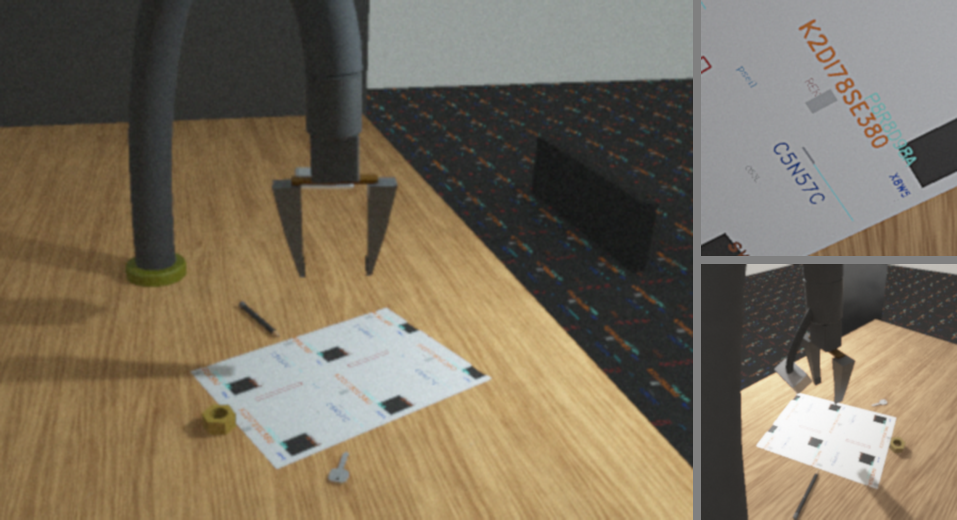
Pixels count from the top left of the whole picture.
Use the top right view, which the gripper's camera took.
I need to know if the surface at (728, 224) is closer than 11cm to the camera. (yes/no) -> no
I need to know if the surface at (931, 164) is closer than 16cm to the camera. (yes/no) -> no
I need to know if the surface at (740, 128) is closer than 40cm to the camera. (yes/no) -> yes
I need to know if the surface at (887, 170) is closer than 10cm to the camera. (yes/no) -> no
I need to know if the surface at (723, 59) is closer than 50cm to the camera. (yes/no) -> yes
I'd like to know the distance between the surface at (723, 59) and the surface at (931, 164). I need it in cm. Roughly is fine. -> 11cm
